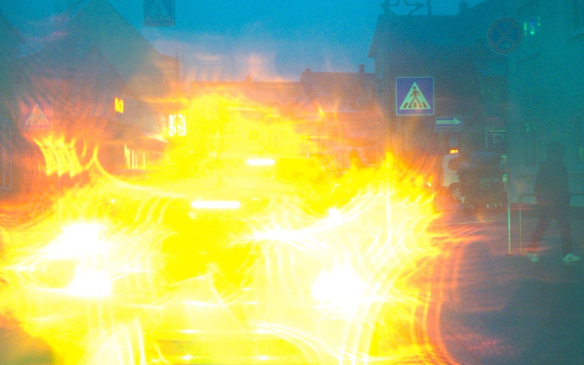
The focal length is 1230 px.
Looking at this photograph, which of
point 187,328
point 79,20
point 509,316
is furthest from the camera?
point 79,20

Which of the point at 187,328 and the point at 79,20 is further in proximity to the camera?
the point at 79,20

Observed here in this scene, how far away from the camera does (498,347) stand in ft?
33.1

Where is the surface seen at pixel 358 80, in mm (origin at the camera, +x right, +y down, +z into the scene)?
(1296, -1995, 24222)

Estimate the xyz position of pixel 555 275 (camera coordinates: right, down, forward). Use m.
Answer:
(3.32, 1.17, 15.52)

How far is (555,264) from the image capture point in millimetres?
17158

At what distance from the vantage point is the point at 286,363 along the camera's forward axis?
5.94m

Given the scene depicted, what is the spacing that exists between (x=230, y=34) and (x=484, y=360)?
4361 millimetres

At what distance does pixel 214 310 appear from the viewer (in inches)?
235

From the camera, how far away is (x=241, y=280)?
600 centimetres

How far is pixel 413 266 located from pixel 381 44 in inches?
270

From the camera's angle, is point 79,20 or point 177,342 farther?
point 79,20

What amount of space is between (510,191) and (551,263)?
59.3ft

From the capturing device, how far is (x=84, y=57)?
35520mm

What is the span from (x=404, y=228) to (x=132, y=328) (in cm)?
1838

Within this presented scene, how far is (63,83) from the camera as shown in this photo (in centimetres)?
3060

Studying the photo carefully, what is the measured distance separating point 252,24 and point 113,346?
1.72 meters

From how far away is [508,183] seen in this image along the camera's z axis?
35.1 meters

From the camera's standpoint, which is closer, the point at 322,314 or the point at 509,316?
the point at 322,314

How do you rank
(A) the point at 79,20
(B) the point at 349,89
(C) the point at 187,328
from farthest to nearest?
(A) the point at 79,20
(B) the point at 349,89
(C) the point at 187,328

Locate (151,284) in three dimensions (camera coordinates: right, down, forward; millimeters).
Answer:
(-685, 492, 5983)

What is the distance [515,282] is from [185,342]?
950cm

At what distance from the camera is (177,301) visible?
597cm
